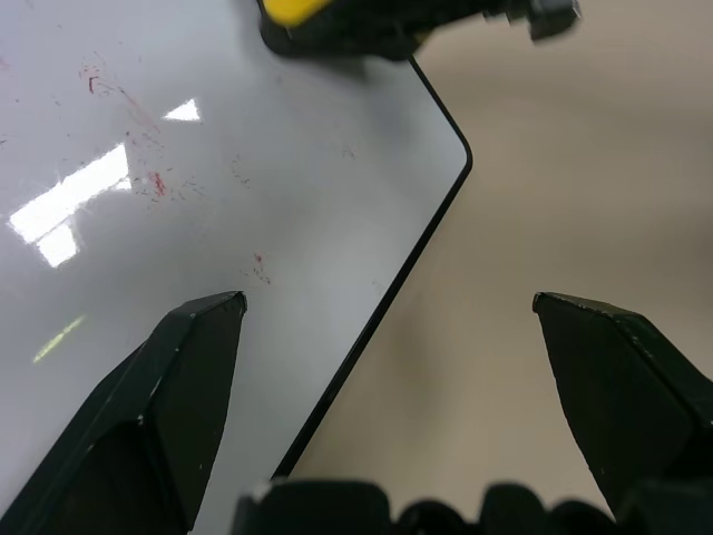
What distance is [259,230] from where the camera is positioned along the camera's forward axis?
0.458 ft

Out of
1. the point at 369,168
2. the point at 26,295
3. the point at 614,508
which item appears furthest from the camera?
the point at 369,168

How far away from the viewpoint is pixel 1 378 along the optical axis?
91 mm

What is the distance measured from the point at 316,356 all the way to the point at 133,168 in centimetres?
7.8

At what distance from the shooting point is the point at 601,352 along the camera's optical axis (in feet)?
0.256

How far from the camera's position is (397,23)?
148mm

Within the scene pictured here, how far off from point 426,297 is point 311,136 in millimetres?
79

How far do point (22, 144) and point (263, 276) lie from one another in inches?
2.71

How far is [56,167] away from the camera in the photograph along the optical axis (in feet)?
0.351

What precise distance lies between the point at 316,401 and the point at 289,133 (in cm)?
9.3

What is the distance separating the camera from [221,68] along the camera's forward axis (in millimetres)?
144

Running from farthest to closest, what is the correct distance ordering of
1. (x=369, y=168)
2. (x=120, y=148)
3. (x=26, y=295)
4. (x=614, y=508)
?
(x=369, y=168) → (x=120, y=148) → (x=26, y=295) → (x=614, y=508)

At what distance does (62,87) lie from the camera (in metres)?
0.112

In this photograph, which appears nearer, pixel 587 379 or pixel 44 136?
pixel 587 379

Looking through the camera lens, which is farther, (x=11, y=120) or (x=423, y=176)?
(x=423, y=176)

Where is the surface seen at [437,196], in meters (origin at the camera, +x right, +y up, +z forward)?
(0.038, 0.034, 0.206)

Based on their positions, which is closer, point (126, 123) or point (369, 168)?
point (126, 123)

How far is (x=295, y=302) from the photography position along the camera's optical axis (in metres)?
0.142

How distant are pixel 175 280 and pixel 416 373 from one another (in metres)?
0.094

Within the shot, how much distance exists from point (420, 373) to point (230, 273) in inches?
3.26

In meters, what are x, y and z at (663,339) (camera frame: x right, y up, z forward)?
(0.050, -0.011, 0.071)

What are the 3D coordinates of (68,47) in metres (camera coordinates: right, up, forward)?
(-0.077, 0.060, 0.116)

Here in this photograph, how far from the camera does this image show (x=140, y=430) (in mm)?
59
